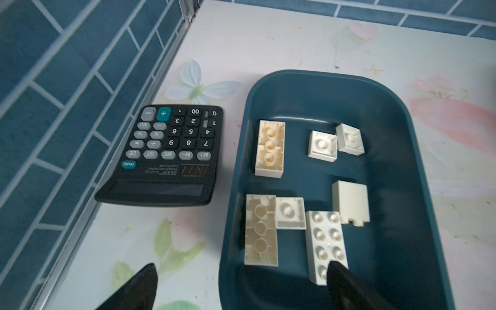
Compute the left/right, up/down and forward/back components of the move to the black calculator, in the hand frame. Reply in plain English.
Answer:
8.4 cm to the left, 0.7 cm up and 12.8 cm forward, gripper frame.
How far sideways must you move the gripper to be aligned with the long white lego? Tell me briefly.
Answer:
Best guess: 8.3 cm to the right.
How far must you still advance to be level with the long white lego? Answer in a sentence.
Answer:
I'd say 5.9 cm.
